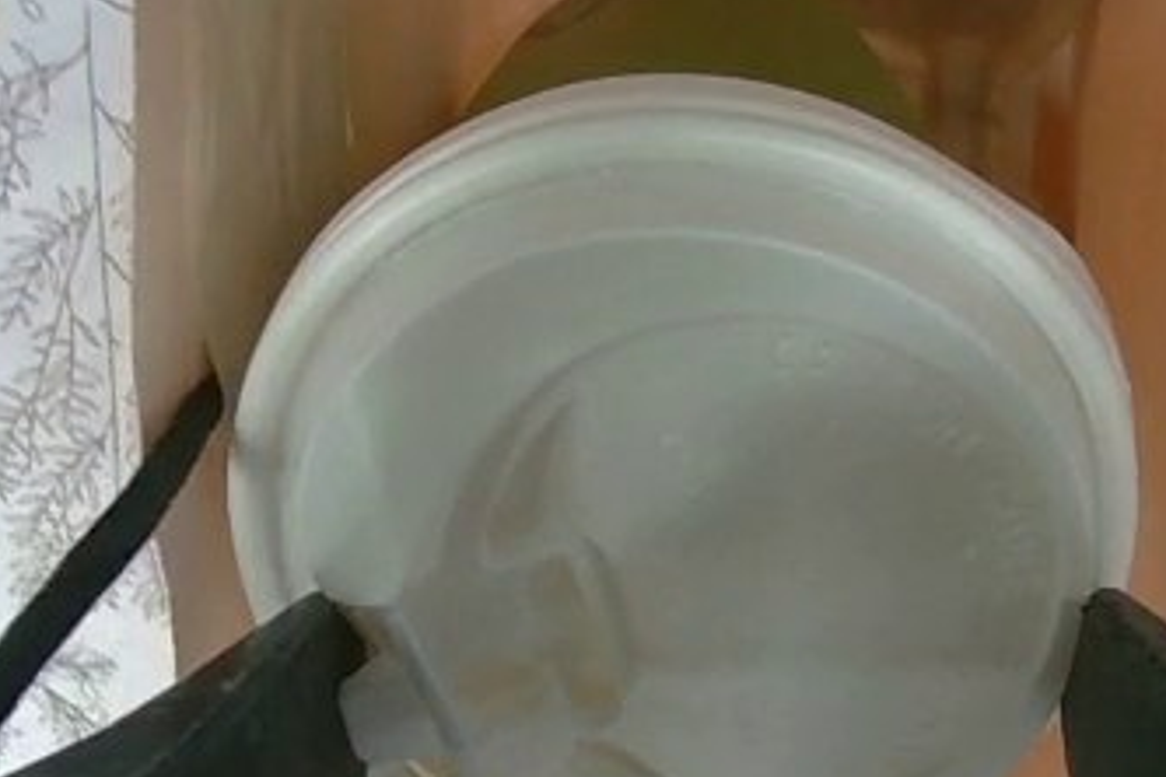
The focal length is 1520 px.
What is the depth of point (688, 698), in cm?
14.5
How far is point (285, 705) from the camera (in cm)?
11.9
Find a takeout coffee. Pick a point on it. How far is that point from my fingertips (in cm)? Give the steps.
Where the fingertips would meet: at (717, 624), depth ≈ 14.9 cm
Takeout coffee: at (681, 474), depth ≈ 13.4 cm
Forward = object depth - fingertip depth = 13.4 - 14.9 = -1.5 cm
Right of the fingertips ≈ -0.3 cm
Down from the fingertips ≈ -1.5 cm
Distance = sqrt(forward^2 + right^2 + down^2) = sqrt((-1.5)^2 + (-0.3)^2 + (-1.5)^2) = 2.1 cm
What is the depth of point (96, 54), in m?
0.394
